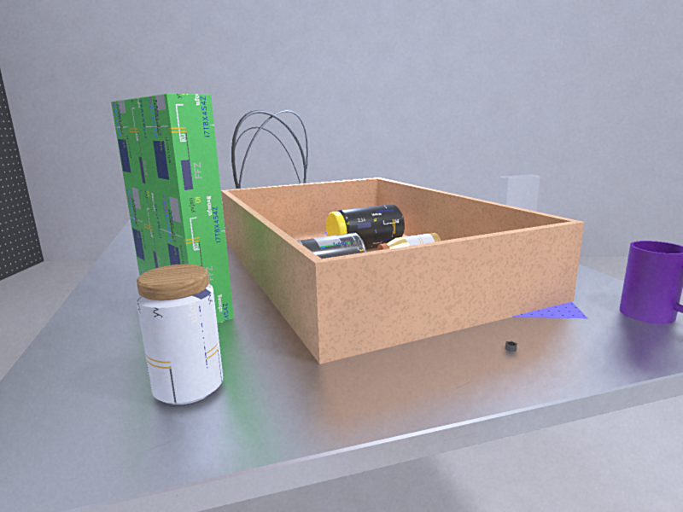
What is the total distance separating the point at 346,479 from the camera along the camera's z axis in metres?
1.464

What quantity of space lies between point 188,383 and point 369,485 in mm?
1204

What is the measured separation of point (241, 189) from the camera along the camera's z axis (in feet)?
3.296

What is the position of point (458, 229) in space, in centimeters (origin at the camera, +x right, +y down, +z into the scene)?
(22.6, -5.0, 86.2)

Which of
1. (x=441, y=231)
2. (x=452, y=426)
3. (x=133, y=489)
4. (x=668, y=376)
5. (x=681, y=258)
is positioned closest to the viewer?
(x=133, y=489)

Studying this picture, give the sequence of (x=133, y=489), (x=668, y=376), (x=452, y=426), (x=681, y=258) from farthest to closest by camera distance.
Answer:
1. (x=681, y=258)
2. (x=668, y=376)
3. (x=452, y=426)
4. (x=133, y=489)

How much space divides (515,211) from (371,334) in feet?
1.167

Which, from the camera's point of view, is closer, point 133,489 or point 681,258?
point 133,489

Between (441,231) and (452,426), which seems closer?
(452,426)

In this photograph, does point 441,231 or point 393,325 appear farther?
point 441,231

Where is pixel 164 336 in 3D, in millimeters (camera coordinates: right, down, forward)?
(-163, 74, 411)

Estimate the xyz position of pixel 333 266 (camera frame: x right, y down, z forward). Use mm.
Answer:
(-9, 11, 481)

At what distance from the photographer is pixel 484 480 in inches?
56.98

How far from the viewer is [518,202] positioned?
2.256 meters

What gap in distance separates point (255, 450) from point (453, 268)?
31.1 centimetres

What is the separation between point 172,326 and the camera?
0.409 metres

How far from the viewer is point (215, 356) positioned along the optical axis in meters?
0.447

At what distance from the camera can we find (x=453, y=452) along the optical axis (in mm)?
1568

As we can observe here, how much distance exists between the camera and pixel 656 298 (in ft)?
1.883

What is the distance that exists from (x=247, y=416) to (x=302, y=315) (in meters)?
0.152

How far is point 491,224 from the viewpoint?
0.778 meters

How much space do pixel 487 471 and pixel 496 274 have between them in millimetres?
1170

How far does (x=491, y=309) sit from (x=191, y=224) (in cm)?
40.3
